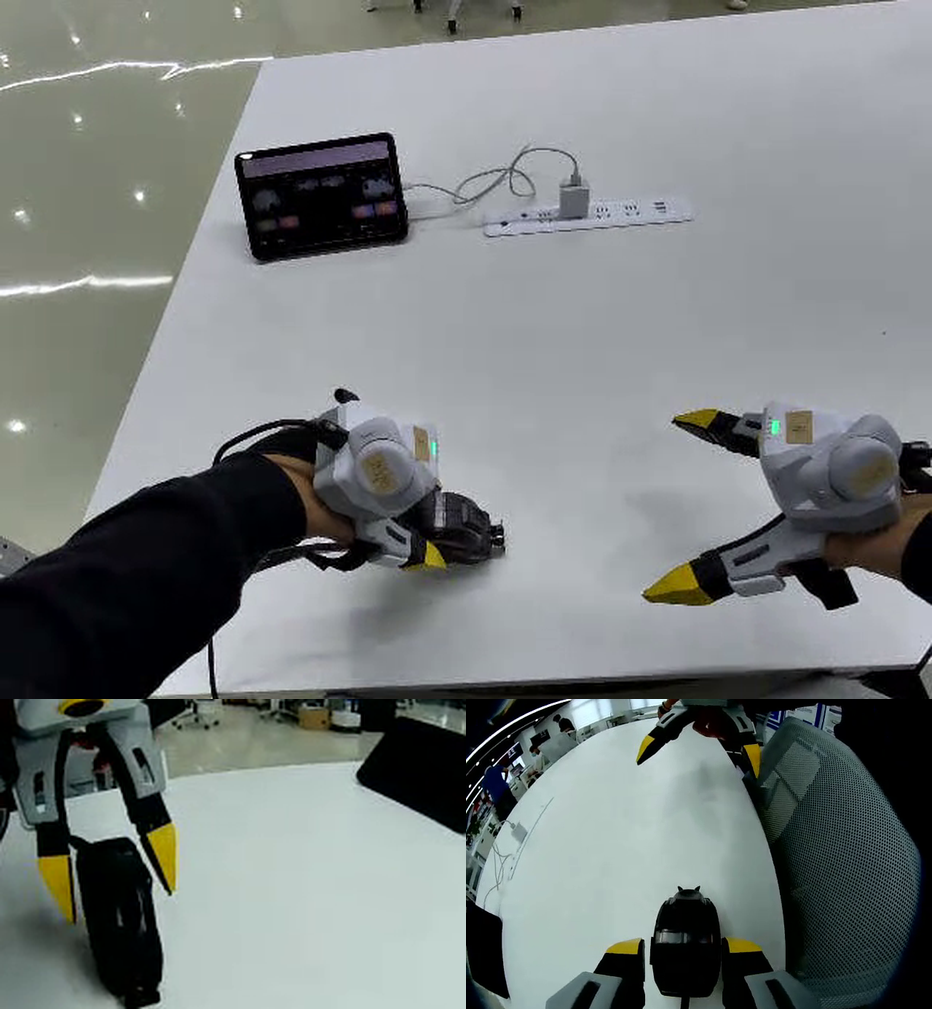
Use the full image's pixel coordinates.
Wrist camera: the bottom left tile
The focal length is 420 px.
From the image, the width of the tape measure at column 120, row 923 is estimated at 43 mm.
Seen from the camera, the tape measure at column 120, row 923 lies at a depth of 247 mm.
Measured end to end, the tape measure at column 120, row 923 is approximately 108 mm.
